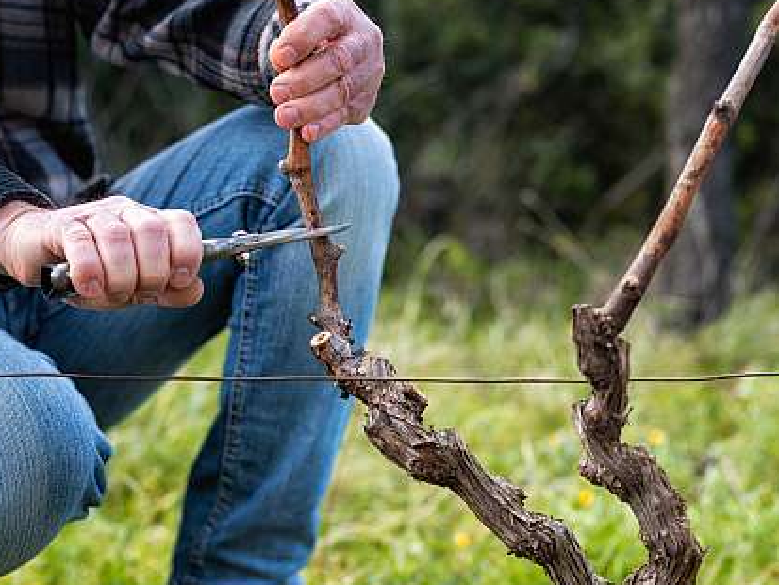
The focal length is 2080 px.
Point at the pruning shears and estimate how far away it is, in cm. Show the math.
Pixel: (214, 250)
Edges: (40, 284), (349, 223)
Size in pixels = √((349 − 40)² + (284 − 223)²) = 315 px
Actual size ≈ 21.8 cm
Distance = focal length × actual size ÷ size in pixels = 2080 × 21.8 ÷ 315 = 143.9 cm
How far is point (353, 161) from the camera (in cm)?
174.0
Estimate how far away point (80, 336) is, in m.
1.78
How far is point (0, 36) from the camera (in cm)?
175.9
